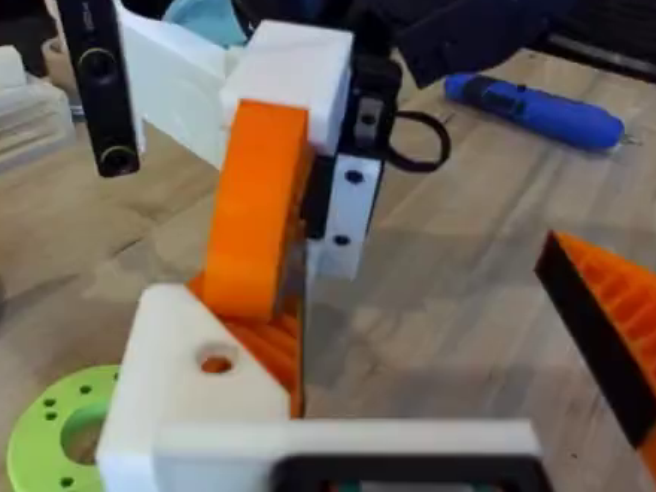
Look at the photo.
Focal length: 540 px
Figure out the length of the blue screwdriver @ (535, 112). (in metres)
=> 0.205 m
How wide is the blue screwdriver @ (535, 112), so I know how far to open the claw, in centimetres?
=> 4.6 cm
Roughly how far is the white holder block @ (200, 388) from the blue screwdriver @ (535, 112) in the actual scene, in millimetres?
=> 585 mm
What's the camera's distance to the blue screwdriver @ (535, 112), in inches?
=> 24.4 in
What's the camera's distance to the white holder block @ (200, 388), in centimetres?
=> 15.6 cm
